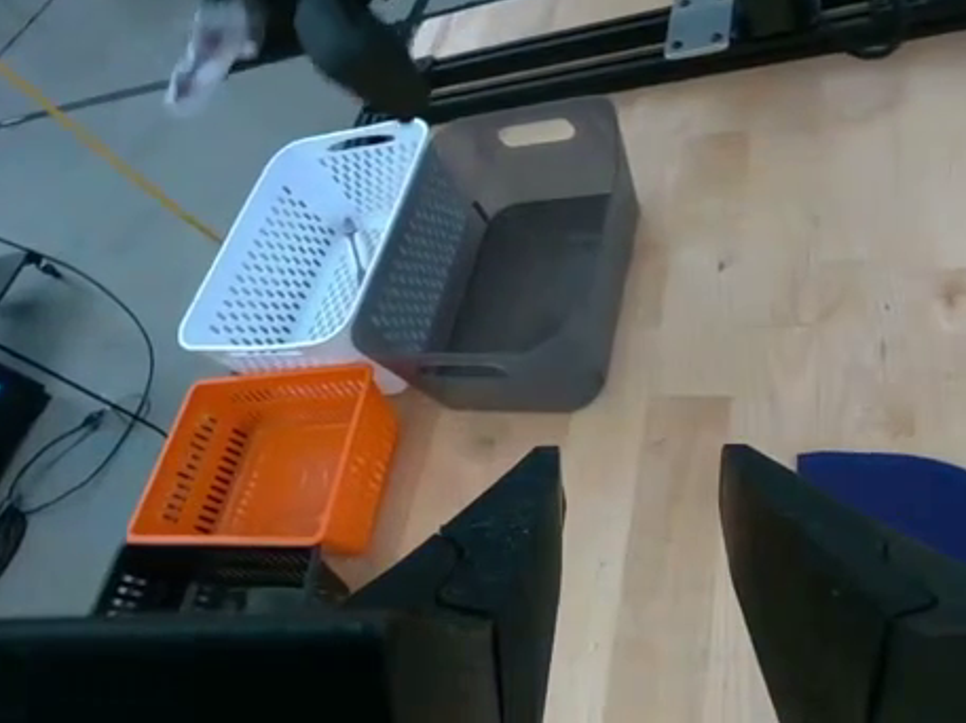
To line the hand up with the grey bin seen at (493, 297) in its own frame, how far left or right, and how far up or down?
Left: 7 cm / down: 7 cm
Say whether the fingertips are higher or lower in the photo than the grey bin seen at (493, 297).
Lower
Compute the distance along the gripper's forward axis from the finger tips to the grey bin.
37 cm
